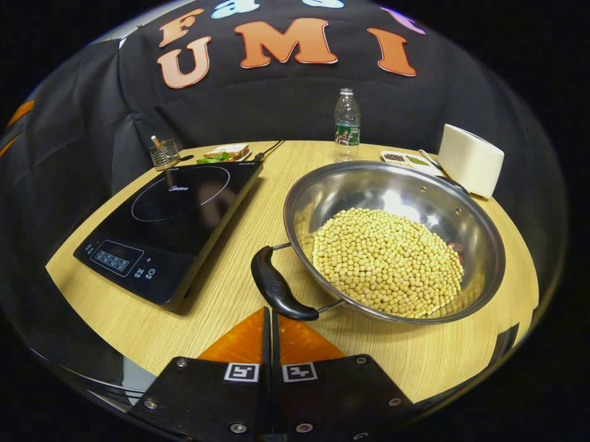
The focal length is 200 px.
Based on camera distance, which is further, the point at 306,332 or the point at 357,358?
the point at 306,332

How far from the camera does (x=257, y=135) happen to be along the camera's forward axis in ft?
2.428

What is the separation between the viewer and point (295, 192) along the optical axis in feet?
0.780

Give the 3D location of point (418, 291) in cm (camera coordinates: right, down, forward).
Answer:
(14.4, 8.8, 17.8)

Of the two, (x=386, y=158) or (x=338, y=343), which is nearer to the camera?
(x=338, y=343)

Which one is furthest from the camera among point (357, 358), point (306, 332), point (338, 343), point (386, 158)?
point (386, 158)

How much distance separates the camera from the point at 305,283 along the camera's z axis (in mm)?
220

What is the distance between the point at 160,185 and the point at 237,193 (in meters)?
0.190

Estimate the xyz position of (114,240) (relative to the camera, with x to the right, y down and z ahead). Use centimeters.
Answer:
(-26.6, 3.2, 19.8)

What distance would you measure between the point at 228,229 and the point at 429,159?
626 millimetres

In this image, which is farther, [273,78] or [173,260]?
[273,78]

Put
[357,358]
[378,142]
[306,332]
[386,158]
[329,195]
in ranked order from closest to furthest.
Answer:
1. [357,358]
2. [306,332]
3. [329,195]
4. [386,158]
5. [378,142]

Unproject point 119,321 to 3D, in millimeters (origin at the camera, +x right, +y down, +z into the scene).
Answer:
(-231, 158, 149)

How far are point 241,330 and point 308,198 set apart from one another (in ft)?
0.653

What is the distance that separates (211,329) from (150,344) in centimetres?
8.8

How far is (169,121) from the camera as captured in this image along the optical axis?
0.710 meters

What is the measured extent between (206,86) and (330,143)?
0.601 metres

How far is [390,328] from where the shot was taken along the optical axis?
0.540 ft

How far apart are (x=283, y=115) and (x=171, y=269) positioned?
72.9 cm

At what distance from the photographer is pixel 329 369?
6.2cm

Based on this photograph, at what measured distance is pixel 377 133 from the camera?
65.3cm

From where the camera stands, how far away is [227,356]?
0.074 m

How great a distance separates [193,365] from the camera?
5.6cm
